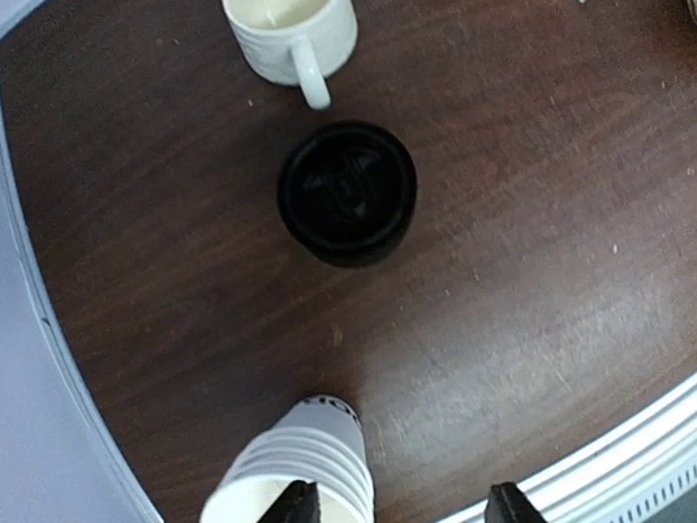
Q1. To crop the cup out of the photo while keeping the black plastic lid, which edge should you trim from: top or bottom?
A1. top

Q2. Should a hand pushing the cup toward the gripper rest on its right side, camera's view?
A2. no

Q3. If the cup slid straight toward the gripper, which way would it move across this image, right or left?
A3. right

